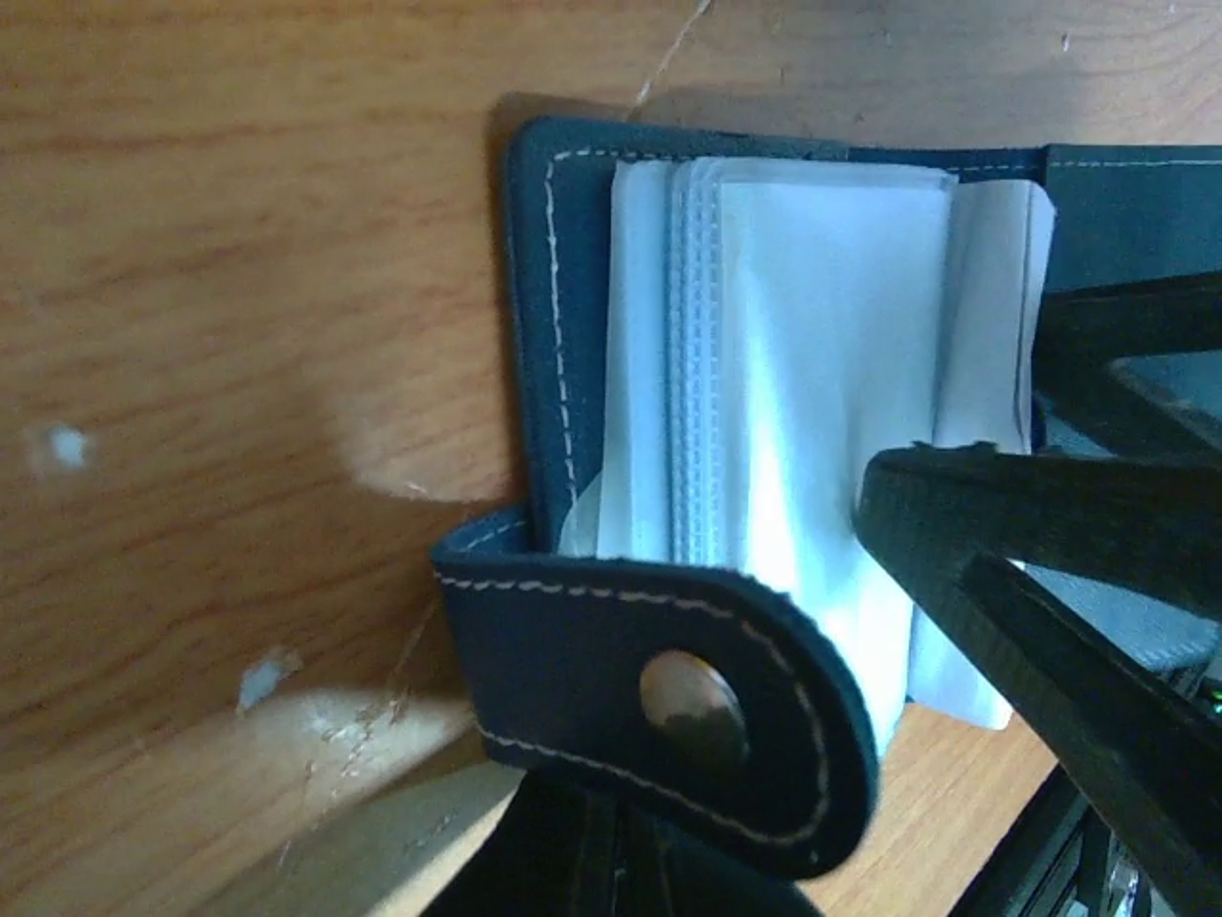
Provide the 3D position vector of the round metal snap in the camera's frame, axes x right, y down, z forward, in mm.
(6, 18, 57)
